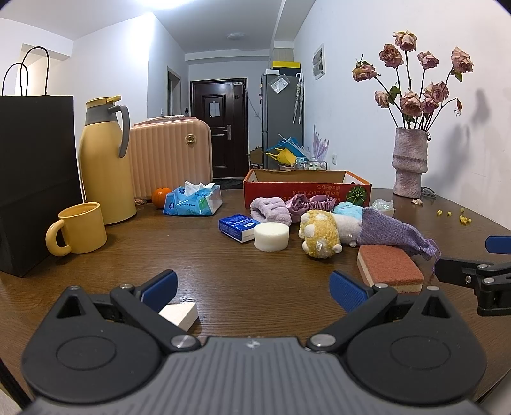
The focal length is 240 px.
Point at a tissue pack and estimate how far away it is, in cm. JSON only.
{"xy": [193, 201], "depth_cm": 55.4}
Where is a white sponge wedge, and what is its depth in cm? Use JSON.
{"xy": [179, 314], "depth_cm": 21.7}
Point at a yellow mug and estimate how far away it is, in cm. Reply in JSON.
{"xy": [80, 228], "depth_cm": 35.3}
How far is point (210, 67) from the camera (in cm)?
417.0
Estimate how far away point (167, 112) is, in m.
3.322
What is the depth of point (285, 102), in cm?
296.5
